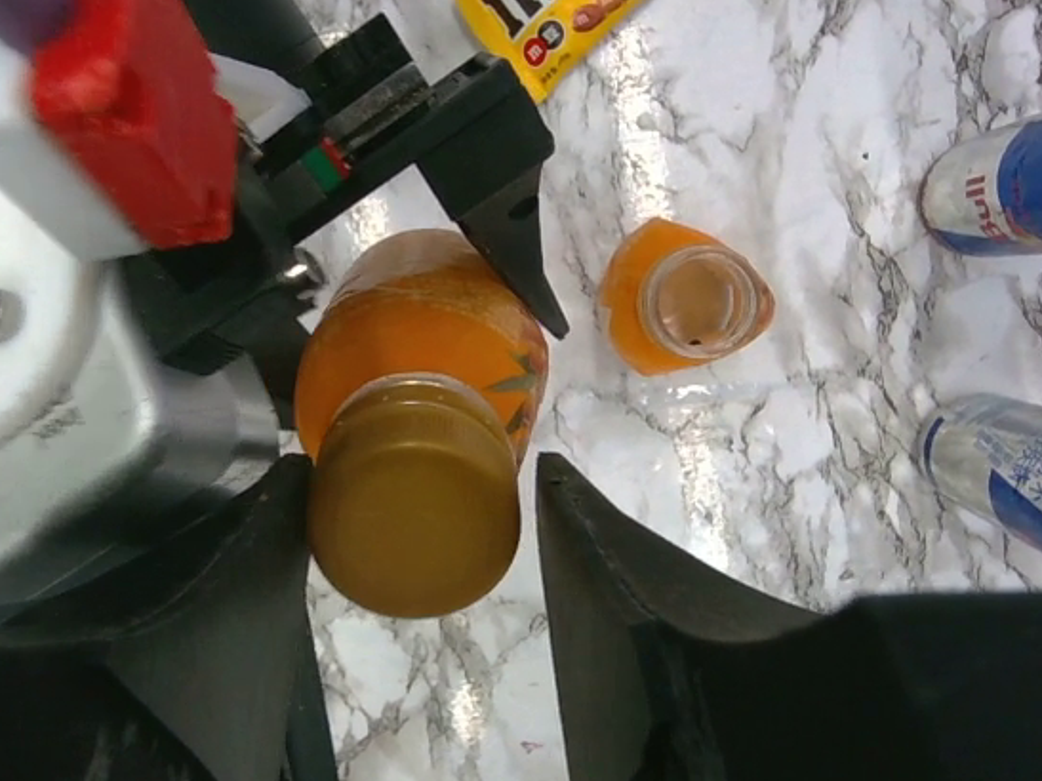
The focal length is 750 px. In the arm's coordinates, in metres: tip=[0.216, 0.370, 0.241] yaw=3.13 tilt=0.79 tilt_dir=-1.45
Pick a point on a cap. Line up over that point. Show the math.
Cap: pixel (414, 496)
Where the gripper would land: (426, 468)
Gap right in the image: about 0.001 m
Gap up in the image: about -0.001 m
Image right, in the arm's axes = (cos(yaw), sin(yaw)) = (cos(3.13), sin(3.13)) = (-1.000, 0.012)
Image up, in the arm's axes = (-sin(yaw), cos(yaw)) = (-0.012, -1.000)
Move = gap right * image right + gap up * image up = 0.001 * (-1.000, 0.012) + (-0.001) * (-0.012, -1.000) = (-0.001, 0.001) m
New position = tip + move = (0.216, 0.370) + (-0.001, 0.001) = (0.215, 0.371) m
Length of the move = sqrt((-0.001)^2 + 0.001^2) = 0.001 m
Already lined up (within 0.02 m)? 0.001 < 0.02, so yes
